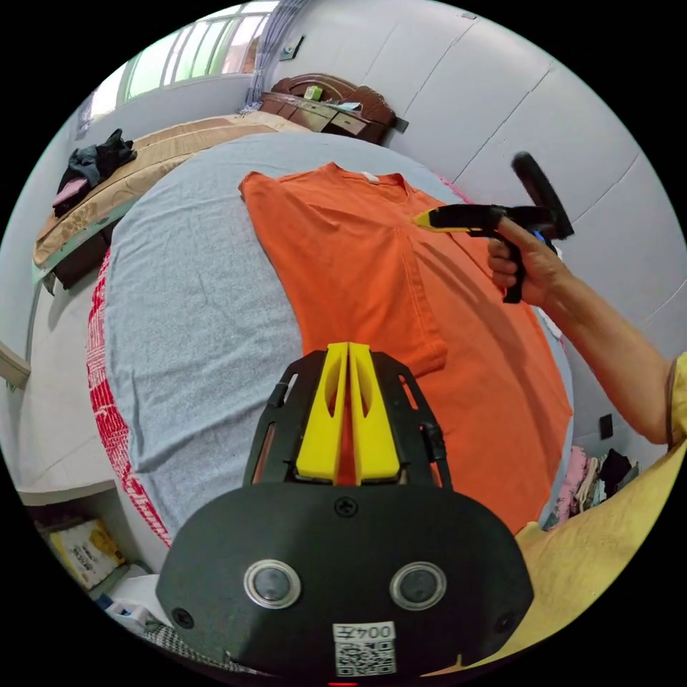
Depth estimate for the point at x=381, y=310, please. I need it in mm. 218 millimeters
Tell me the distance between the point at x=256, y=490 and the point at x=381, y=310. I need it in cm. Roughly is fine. 20 centimeters
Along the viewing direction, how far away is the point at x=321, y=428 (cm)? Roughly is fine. 7 centimeters
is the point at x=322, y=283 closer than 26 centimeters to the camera Yes
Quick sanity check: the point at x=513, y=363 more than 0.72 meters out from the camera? No
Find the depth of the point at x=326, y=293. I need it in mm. 202 millimeters
